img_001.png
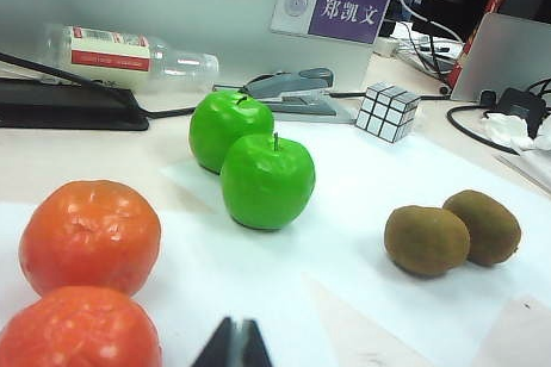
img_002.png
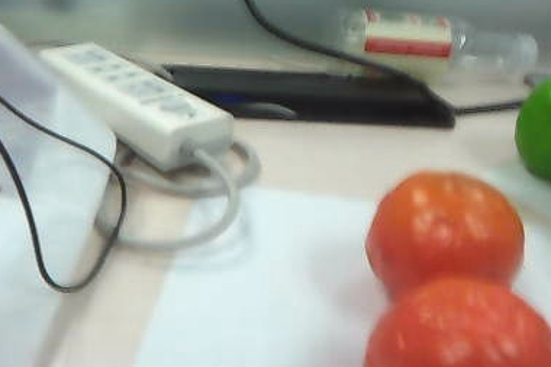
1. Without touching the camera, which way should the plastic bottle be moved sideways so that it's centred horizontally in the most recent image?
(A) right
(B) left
B
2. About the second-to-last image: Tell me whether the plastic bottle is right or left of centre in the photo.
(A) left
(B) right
A
